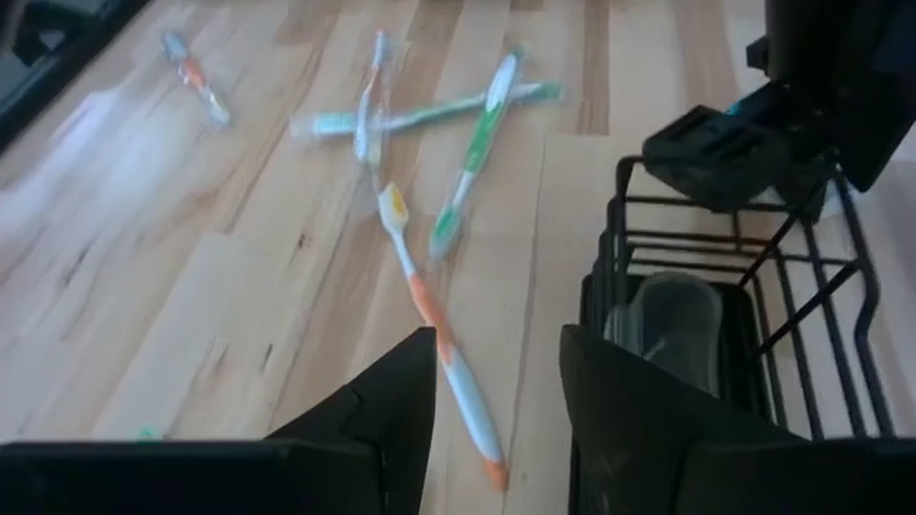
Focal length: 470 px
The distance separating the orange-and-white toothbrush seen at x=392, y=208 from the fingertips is 19 cm.
